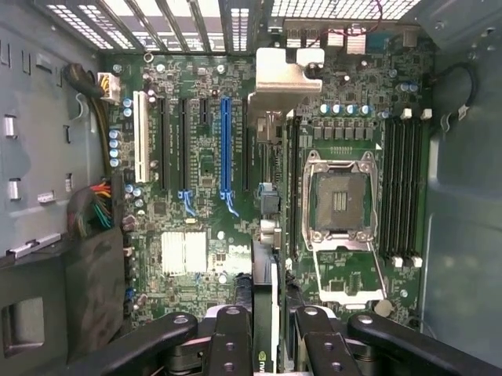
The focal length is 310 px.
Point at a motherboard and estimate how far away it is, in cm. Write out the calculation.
Position in the image: (198, 166)
Edge pixels: (126, 183), (425, 178)
Apparent size = sqrt((425 - 126)^2 + (183 - 178)^2) = 299 px
True size: about 30.3 cm
Depth = focal length * true size / apparent size = 310 * 30.3 / 299 = 31.4 cm
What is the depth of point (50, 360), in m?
0.19
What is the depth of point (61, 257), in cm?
19.8
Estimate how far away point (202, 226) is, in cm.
31.1
